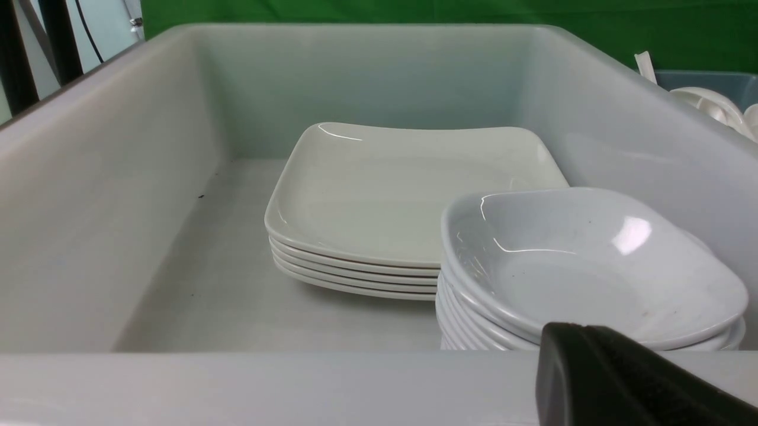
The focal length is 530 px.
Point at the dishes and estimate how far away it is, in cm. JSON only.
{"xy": [586, 267], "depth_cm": 28.2}
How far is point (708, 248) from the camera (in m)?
0.262
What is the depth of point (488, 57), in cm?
55.9
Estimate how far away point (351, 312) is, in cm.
37.6
